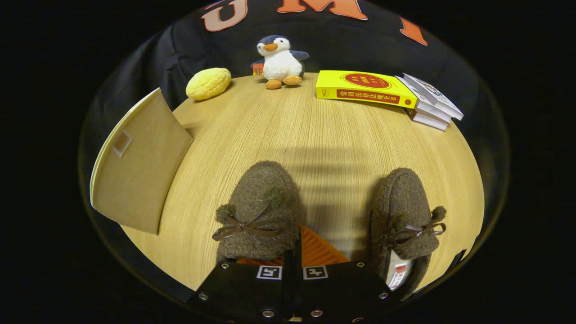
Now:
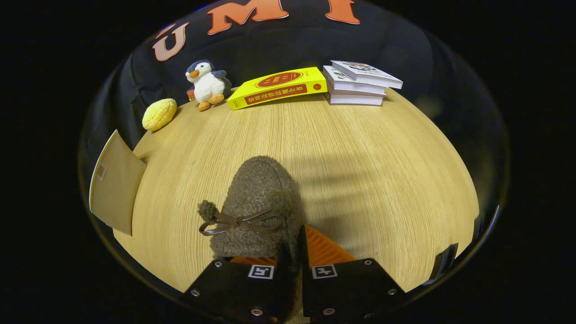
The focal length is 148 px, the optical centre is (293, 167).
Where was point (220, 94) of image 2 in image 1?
[297, 76]
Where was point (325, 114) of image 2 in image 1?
[411, 130]
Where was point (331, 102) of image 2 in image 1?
[413, 119]
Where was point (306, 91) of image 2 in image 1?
[397, 102]
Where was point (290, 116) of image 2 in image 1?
[384, 123]
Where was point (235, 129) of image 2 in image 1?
[334, 122]
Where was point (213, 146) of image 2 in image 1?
[311, 137]
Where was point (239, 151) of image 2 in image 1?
[349, 150]
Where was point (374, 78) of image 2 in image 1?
[446, 107]
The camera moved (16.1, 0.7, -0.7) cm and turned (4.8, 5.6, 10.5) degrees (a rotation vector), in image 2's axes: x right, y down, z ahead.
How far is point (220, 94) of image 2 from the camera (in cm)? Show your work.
Match in image 1: (297, 76)
Lens distortion: too large to triangulate
Depth by eye ~ 38.5 cm
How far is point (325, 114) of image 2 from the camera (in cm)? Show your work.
Match in image 1: (411, 130)
Lens distortion: too large to triangulate
Depth by eye ~ 29.1 cm
